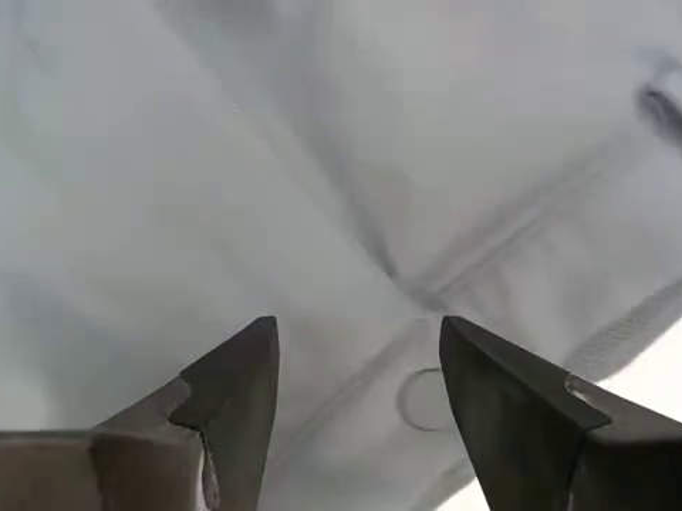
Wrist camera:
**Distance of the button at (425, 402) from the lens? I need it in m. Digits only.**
0.159

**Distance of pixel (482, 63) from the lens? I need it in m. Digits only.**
0.155

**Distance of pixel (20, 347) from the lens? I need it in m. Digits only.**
0.143

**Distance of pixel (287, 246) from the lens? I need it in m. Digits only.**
0.152

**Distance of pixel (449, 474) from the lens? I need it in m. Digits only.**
0.161

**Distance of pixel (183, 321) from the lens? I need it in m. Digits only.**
0.149

